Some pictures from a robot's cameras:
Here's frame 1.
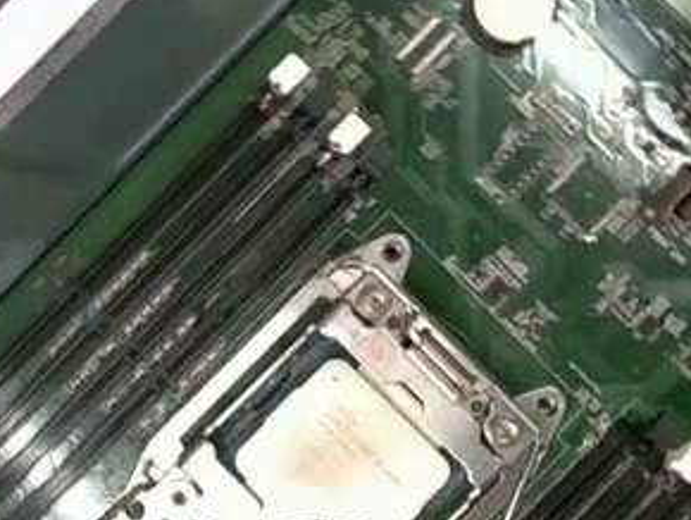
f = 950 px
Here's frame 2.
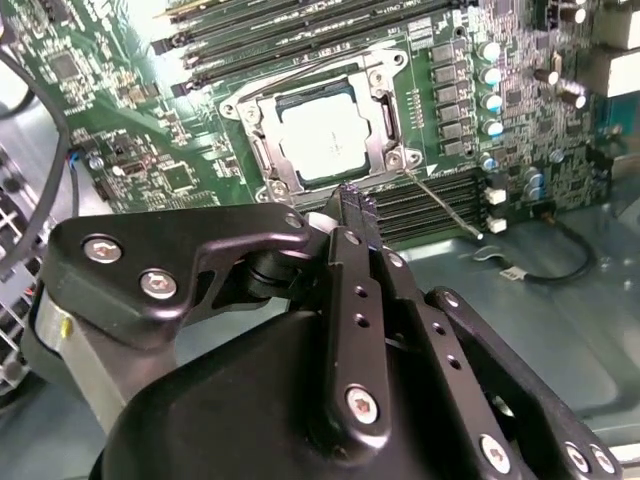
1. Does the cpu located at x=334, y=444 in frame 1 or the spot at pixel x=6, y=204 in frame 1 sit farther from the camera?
The cpu located at x=334, y=444 in frame 1
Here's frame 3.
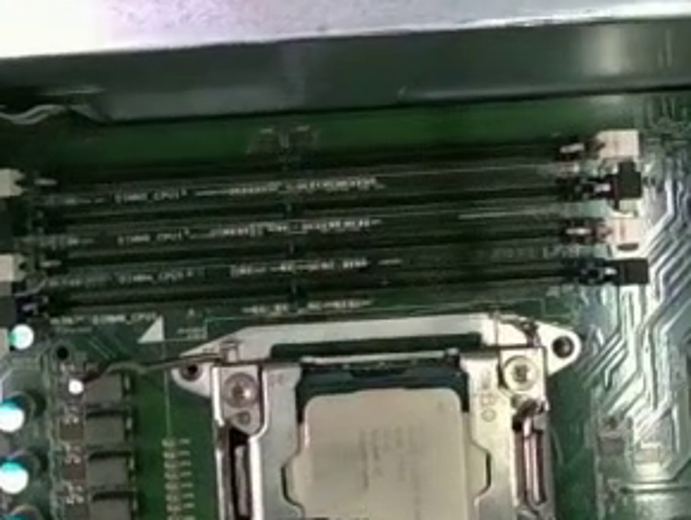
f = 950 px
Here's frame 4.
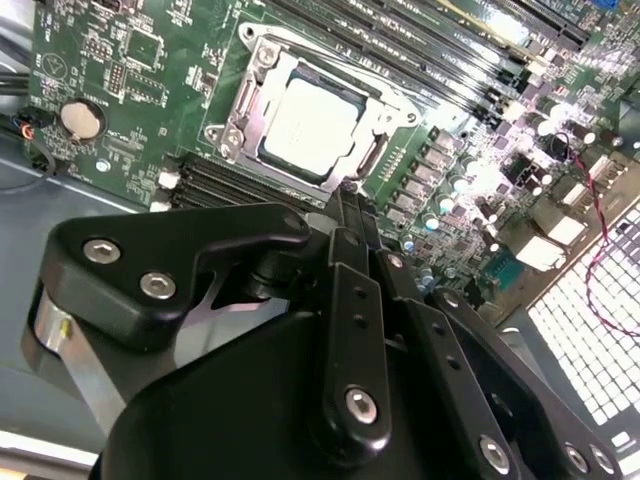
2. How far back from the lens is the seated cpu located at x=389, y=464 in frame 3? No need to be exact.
236 millimetres
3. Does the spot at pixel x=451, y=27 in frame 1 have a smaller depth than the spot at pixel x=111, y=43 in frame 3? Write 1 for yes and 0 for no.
0
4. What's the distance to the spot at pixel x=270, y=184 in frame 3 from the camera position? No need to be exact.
238 millimetres
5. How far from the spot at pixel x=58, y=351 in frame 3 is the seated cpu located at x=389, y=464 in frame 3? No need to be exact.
87 millimetres
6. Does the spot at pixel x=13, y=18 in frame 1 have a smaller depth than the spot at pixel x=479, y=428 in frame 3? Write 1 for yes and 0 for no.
1
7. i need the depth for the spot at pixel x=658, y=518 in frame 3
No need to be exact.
250 millimetres
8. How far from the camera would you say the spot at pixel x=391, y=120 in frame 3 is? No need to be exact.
238 millimetres
